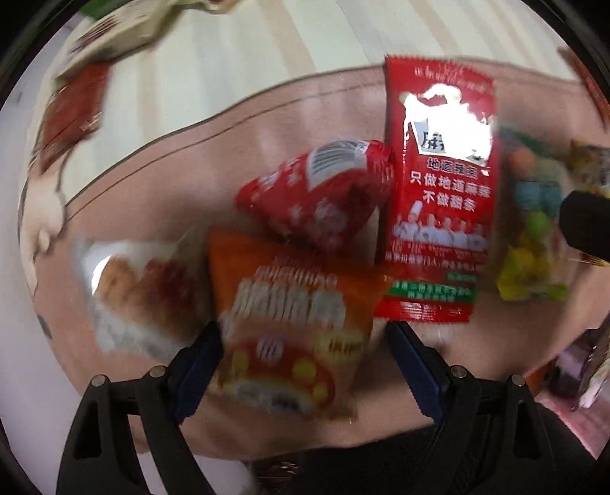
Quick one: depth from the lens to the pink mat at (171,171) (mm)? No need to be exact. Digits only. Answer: 104
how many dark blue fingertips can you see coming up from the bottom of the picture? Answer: two
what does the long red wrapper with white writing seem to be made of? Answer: shiny plastic film
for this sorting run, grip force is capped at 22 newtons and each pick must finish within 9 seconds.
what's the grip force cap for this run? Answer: the grip force is capped at 22 newtons.
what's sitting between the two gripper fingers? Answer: an orange snack packet
